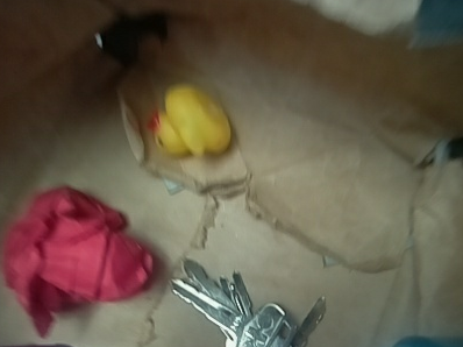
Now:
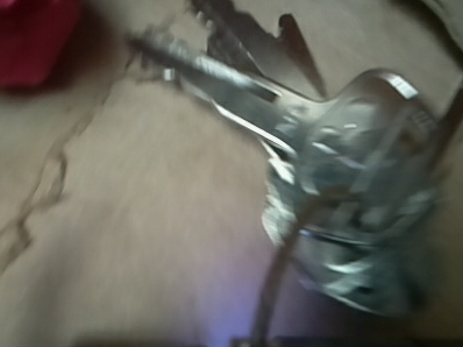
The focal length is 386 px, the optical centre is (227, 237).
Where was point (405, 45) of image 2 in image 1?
[284, 245]
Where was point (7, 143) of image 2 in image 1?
[126, 318]
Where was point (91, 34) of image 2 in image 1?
[153, 265]
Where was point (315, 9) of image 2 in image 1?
[244, 238]
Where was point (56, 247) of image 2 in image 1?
out of view
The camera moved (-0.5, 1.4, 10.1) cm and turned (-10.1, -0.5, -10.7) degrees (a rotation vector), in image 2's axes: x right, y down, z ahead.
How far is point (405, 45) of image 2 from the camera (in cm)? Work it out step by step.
Same point in image 1: (284, 245)
Lens distortion: too large to triangulate
Depth by eye ≈ 7.0 cm
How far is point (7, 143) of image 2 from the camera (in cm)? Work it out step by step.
Same point in image 1: (126, 318)
Lens distortion: too large to triangulate
Depth by eye ≈ 7.0 cm
